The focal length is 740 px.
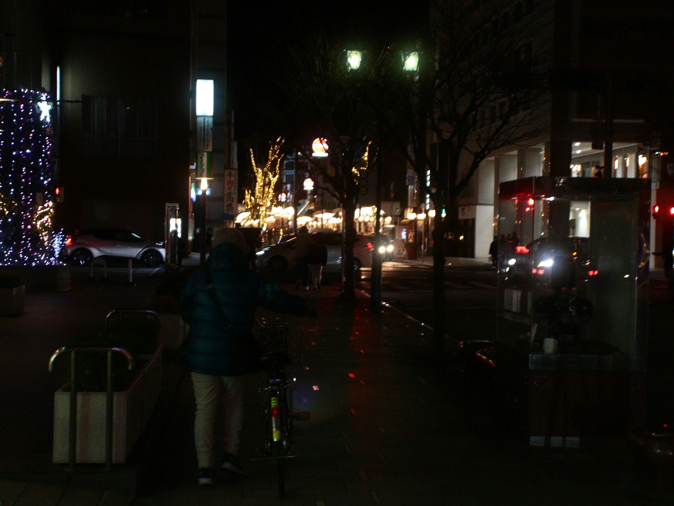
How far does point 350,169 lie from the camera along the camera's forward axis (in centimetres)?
1922

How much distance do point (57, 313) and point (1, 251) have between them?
619cm

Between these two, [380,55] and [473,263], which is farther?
[473,263]

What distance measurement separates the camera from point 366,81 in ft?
38.4

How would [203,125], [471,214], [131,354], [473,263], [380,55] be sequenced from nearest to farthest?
[131,354], [380,55], [203,125], [473,263], [471,214]

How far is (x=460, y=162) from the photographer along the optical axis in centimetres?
4989

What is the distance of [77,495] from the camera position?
4998mm

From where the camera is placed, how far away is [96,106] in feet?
118

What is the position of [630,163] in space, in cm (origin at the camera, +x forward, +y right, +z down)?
(4144, 1646, -500)

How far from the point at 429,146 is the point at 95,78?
76.9 feet

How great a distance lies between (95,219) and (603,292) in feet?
108

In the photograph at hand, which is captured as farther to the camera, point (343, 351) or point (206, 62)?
point (206, 62)

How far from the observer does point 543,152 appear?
4165 centimetres

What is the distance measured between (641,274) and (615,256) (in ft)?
1.34

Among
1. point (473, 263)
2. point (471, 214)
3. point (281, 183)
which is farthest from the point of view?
point (281, 183)

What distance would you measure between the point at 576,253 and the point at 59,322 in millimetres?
9892

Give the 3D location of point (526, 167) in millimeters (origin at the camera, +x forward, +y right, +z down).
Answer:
(42969, 10981, -4945)

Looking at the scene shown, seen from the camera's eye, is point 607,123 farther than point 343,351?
Yes

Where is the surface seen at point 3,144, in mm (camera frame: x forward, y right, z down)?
(19754, -8863, -2878)

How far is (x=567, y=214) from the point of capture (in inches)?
298

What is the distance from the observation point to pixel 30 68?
22366 mm

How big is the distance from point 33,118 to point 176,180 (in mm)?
17297

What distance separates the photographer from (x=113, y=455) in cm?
538
